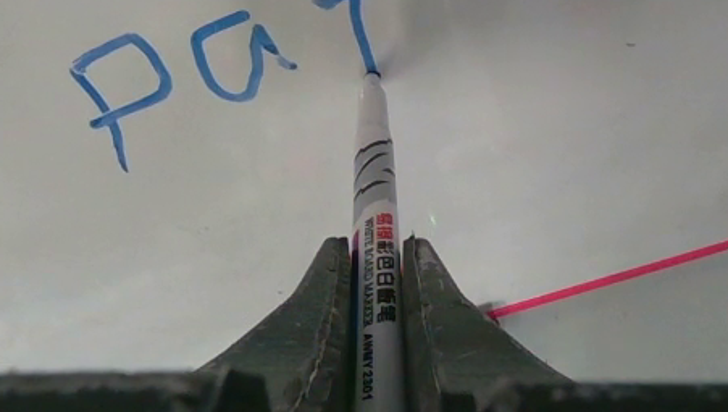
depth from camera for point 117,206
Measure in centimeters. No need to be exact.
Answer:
I'd estimate 22 centimeters.
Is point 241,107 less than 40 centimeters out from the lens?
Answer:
Yes.
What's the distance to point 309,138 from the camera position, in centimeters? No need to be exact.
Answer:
About 21 centimeters from the camera.
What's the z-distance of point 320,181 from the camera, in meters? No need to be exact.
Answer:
Roughly 0.23 meters.
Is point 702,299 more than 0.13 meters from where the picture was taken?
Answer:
Yes.
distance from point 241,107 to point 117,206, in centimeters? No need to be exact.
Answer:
Straight line: 6 centimeters.
